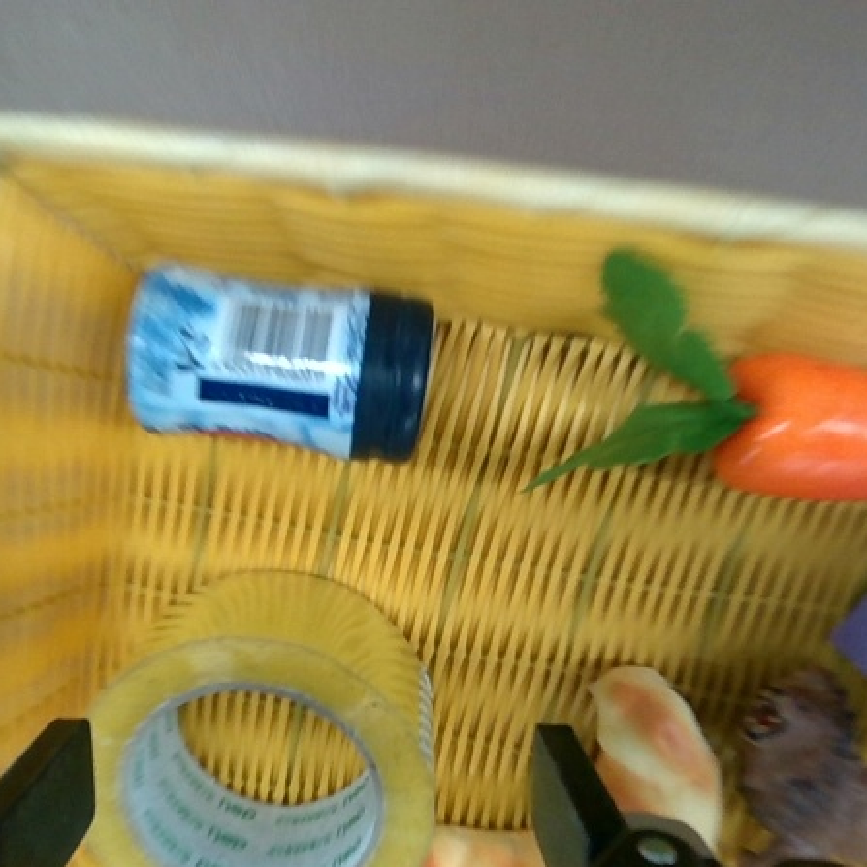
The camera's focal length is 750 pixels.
Input: Should a gripper that must stay clear of the adjacent croissant seen at (629, 767) avoid moving right from the tape seen at (262, 772), as seen by the camera? Return JSON.
Output: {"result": "yes"}
Input: Which half of the photo would you search to find the tape seen at (262, 772), left or right? Return JSON.
Output: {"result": "left"}
